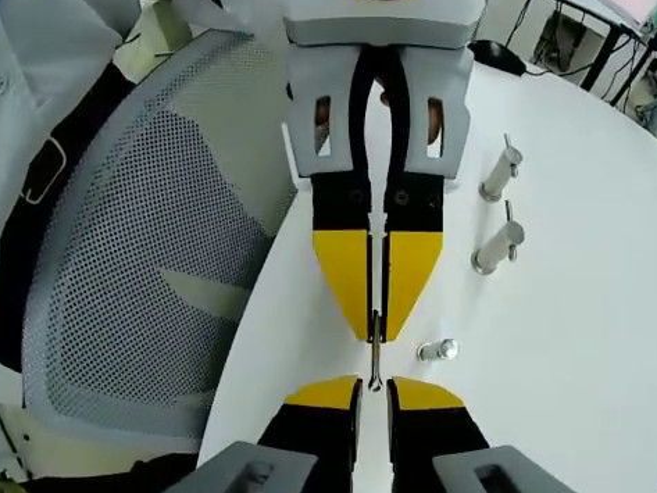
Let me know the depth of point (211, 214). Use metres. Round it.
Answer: 0.25m from the camera.
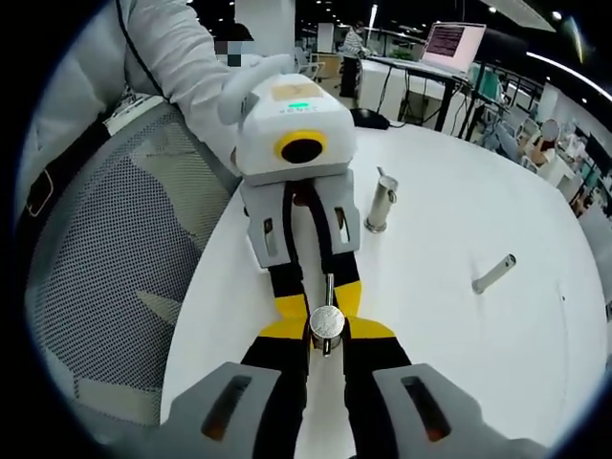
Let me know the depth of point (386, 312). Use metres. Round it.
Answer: 0.16m from the camera.
